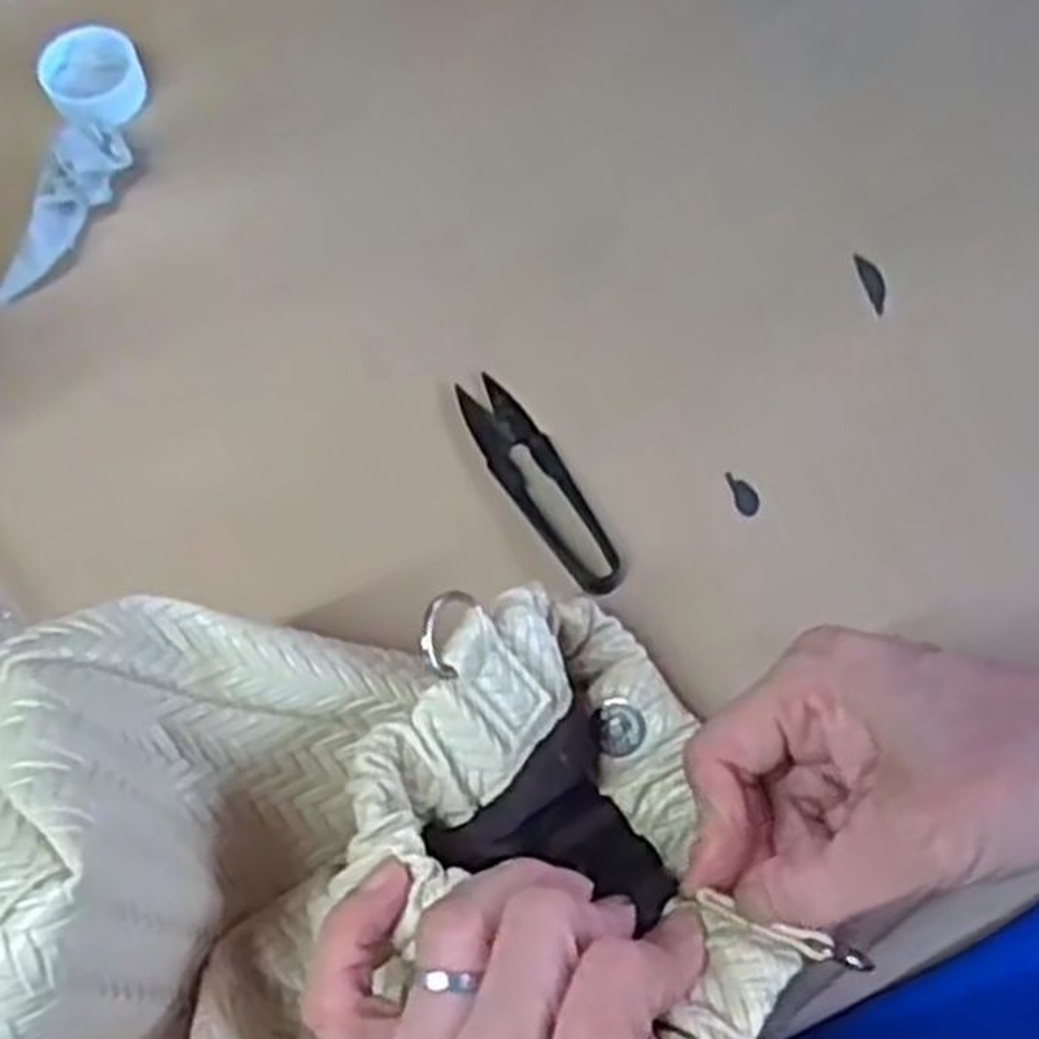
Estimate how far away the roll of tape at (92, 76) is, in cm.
50.7
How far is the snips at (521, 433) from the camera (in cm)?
41.9
